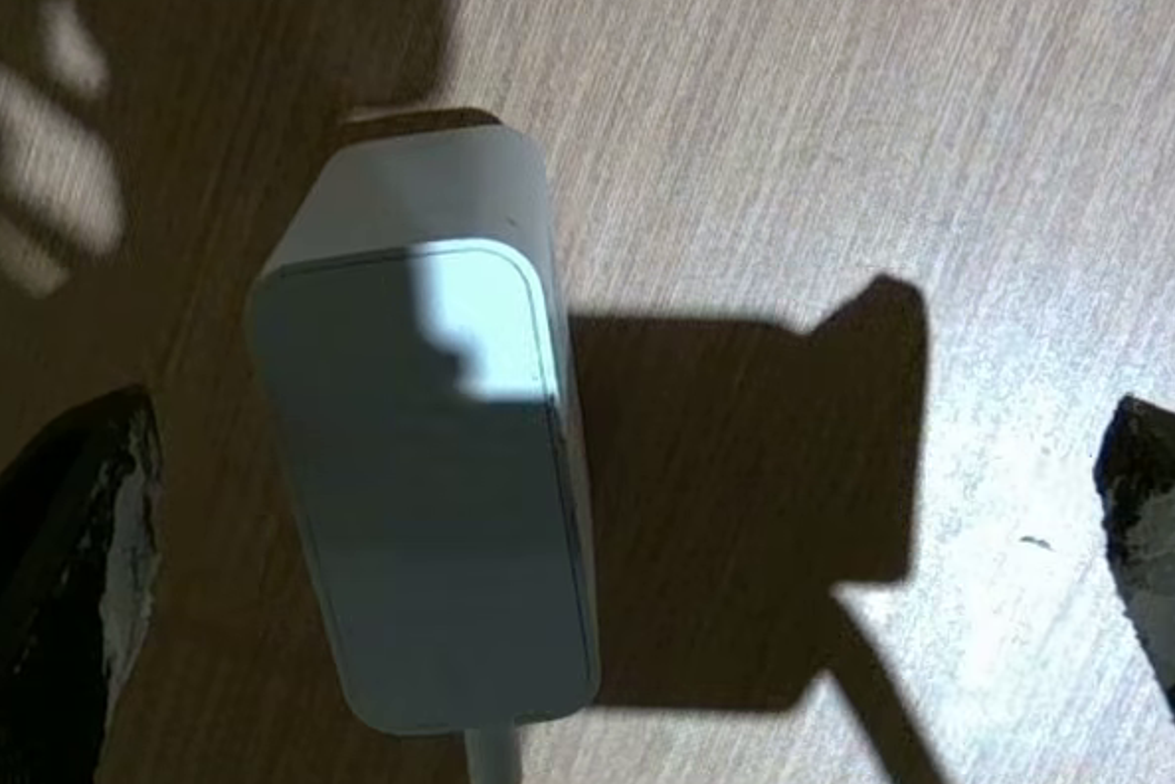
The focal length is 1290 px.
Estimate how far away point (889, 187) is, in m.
0.161
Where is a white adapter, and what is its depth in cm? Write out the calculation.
Position in the image: (412, 357)
Edge pixels: (282, 454), (576, 414)
Size in the image = √((576 − 282)² + (454 − 414)²) = 297 px
Actual size ≈ 2.8 cm
Distance = focal length × actual size / size in the image = 1290 × 2.8 / 297 = 12.2 cm
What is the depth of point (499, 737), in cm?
14.4
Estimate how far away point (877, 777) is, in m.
0.176
